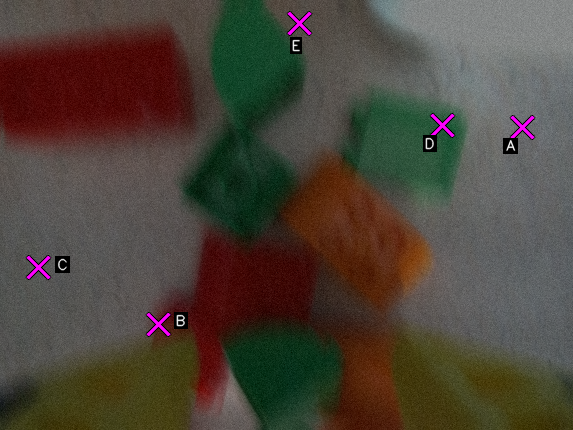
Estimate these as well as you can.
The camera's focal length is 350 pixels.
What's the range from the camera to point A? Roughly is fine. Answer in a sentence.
Relative to the camera, point A sits at a depth of 148 mm.
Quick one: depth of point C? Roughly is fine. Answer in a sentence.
As far as I can tell, point C is 148 mm from the camera.
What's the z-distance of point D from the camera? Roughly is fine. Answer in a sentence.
From where the picture was taken, point D is about 131 mm away.
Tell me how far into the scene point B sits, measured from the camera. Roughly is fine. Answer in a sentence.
The camera sees point B at a depth of 132 mm.
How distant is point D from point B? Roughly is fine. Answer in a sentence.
Point D lies at a distance from point B of about 131 mm.
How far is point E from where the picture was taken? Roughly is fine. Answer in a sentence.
From where the picture was taken, point E is about 144 mm away.
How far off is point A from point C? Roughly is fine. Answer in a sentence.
Point A lies at a distance from point C of about 215 mm.
